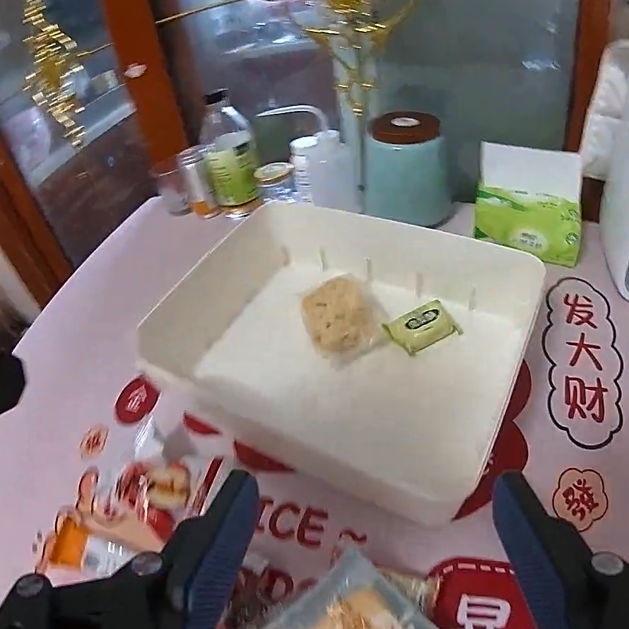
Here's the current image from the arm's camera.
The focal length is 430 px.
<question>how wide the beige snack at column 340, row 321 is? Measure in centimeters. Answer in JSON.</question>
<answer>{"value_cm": 6.6}</answer>
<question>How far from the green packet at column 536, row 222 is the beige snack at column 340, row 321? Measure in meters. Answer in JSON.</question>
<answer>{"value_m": 0.251}</answer>
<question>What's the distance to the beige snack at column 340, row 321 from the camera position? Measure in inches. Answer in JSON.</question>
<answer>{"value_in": 16.1}</answer>
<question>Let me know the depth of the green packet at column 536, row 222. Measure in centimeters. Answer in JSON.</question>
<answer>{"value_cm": 44.9}</answer>
